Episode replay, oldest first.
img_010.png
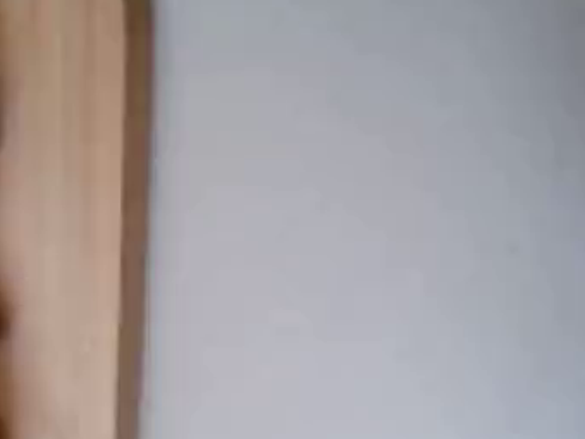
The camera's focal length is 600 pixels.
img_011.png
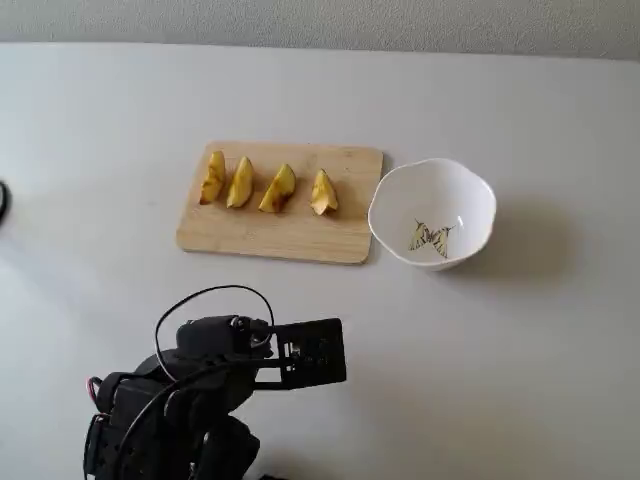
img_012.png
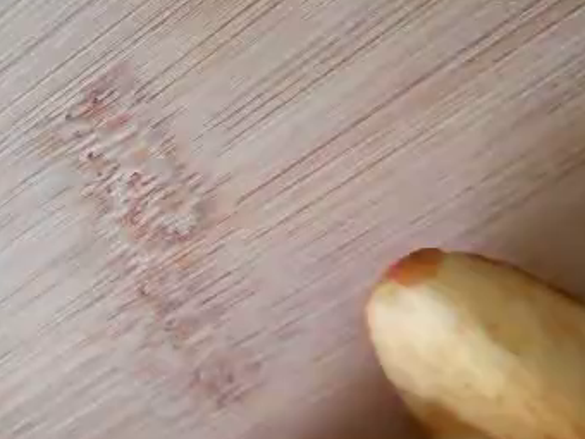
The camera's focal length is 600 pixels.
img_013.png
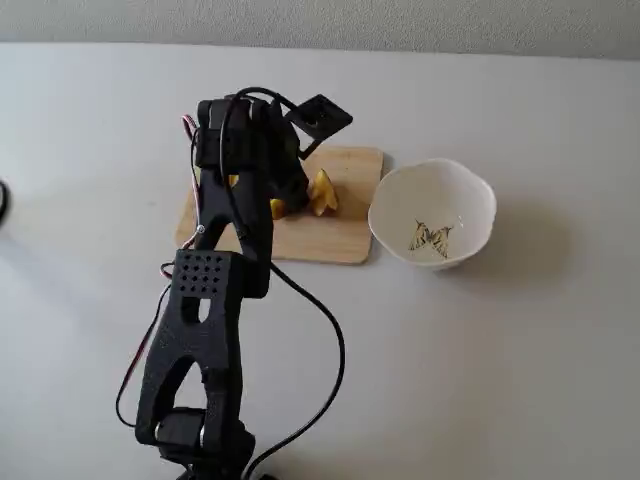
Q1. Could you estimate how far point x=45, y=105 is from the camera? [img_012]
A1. Around 12.0 centimeters.

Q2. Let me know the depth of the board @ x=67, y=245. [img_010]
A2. 17.2 centimeters, roughly.

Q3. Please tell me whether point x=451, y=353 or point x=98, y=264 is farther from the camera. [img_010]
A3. Looks like point x=98, y=264.

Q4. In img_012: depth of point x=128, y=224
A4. Looks like 12.0 centimeters.

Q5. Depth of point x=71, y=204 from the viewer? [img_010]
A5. That's 16.9 centimeters.

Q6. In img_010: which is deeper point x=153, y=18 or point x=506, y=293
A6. It's point x=153, y=18.

